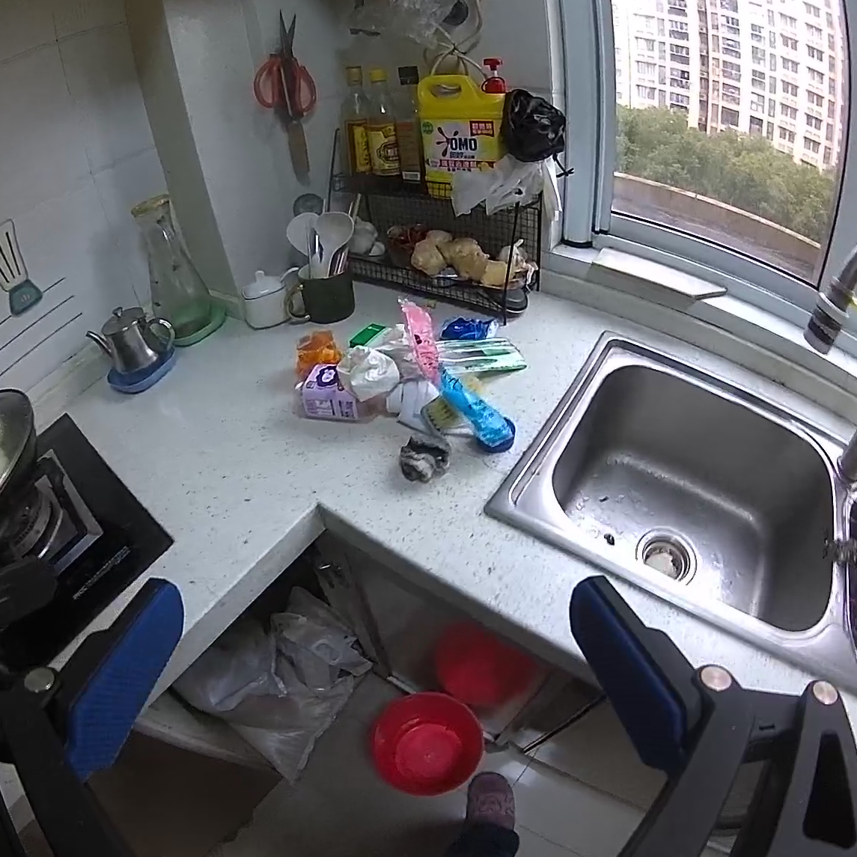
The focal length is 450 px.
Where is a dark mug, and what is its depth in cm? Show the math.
Pixel: (328, 300)
Edges: (289, 293), (354, 297)
Size in the image = sqrt((354 - 289)**2 + (297 - 293)**2) = 65 px
True size ~ 10.8 cm
Distance = focal length * true size / size in the image = 450 * 10.8 / 65 = 74.8 cm
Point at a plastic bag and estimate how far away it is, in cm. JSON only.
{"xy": [278, 682], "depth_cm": 68.7}
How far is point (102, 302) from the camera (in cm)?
67.2
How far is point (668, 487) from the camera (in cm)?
61.9
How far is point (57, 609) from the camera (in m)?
0.383
